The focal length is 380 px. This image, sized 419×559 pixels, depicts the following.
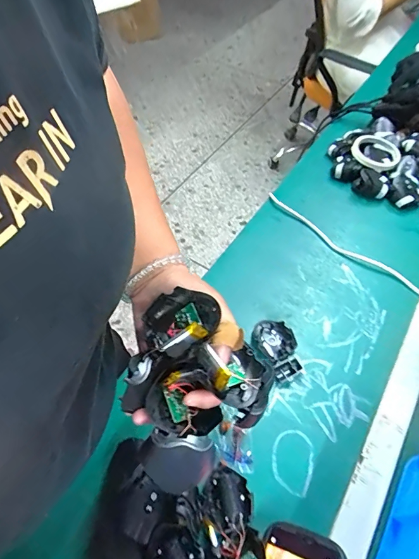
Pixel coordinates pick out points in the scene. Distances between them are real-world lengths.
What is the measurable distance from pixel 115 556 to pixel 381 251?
60.7 cm

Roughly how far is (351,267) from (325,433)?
28.1 cm

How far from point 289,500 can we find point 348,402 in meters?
0.144

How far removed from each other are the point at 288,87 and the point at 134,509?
235.2 centimetres

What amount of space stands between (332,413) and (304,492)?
0.331ft

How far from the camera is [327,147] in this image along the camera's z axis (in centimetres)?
79.8

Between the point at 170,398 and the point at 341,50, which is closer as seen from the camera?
the point at 170,398

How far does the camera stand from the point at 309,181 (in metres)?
0.761

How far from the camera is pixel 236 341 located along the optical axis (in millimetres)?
292

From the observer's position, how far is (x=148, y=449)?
0.871ft

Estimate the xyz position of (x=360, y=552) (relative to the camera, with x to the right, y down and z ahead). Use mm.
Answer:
(161, 290, 404)

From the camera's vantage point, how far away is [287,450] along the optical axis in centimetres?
45.5

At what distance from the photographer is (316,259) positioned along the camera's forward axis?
2.070 feet

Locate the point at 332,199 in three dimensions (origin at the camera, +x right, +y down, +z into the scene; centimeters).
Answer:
(23.3, -15.1, 71.8)

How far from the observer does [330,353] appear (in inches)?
20.89

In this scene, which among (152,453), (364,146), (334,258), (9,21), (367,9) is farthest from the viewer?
(367,9)

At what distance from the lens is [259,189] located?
5.999 ft

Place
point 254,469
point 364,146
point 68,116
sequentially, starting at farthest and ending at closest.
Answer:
point 364,146, point 254,469, point 68,116

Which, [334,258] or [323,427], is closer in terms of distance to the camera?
[323,427]

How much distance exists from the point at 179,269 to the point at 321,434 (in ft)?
0.971

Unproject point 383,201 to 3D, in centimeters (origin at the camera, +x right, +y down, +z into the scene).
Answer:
(32.5, -14.4, 70.8)

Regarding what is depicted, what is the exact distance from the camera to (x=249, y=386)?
0.292 meters

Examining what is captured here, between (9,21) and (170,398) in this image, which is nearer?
(9,21)
